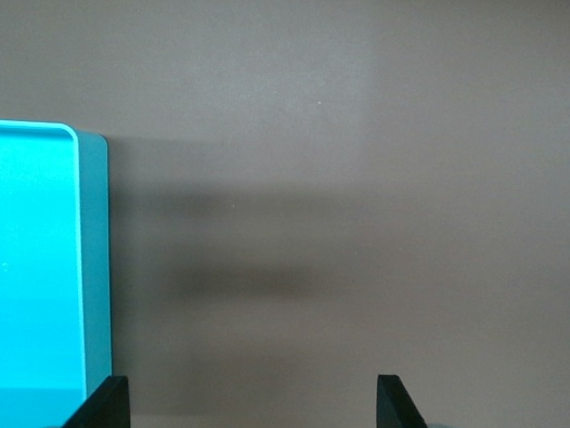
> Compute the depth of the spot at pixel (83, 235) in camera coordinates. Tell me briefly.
Its depth is about 37.4 cm.
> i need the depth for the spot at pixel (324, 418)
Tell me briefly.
I'd estimate 52.8 cm.
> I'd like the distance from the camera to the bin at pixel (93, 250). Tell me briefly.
About 40.3 cm.
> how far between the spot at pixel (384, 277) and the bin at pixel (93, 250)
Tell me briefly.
About 31.9 cm.
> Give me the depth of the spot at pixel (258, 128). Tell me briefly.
Approximately 45.3 cm.
